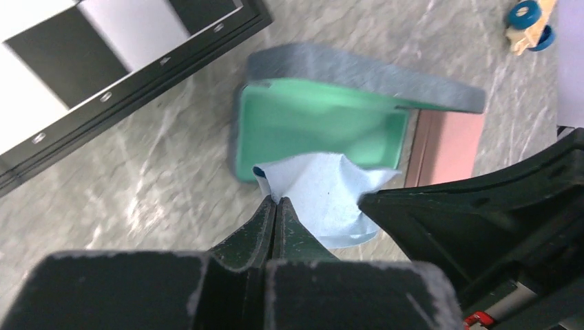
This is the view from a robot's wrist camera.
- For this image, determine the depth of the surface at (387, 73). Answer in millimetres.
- 155 mm or so.
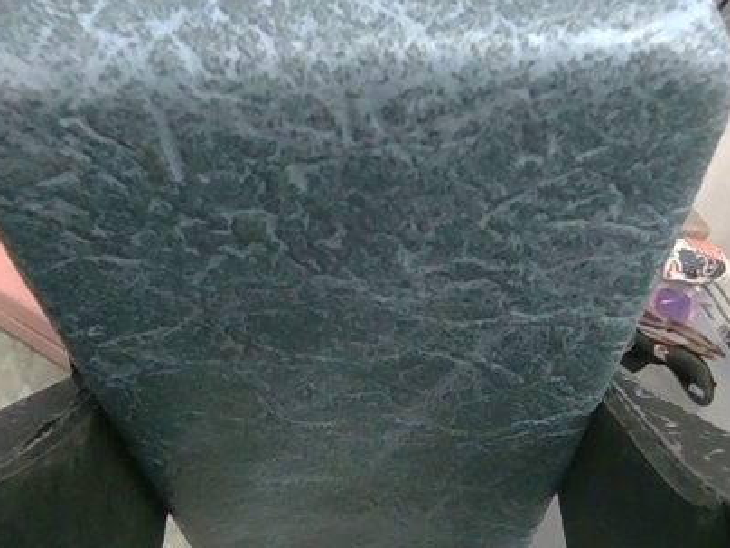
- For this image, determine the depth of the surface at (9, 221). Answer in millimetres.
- 70 mm or so.
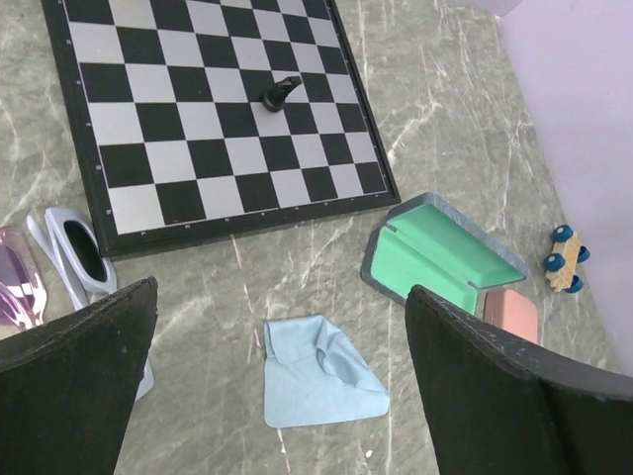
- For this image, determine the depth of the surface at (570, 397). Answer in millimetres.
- 62 mm or so.
